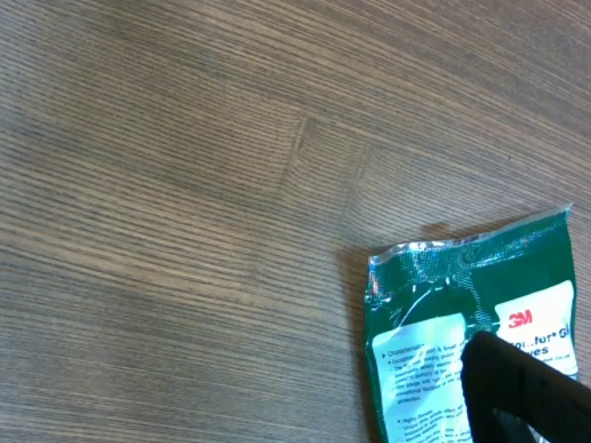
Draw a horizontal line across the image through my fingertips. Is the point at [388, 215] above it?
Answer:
Yes.
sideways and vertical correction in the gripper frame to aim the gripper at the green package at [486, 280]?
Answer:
132 mm right, 62 mm down.
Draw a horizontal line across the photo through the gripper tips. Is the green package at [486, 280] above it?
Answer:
Yes.
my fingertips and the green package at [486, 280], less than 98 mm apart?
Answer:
No.
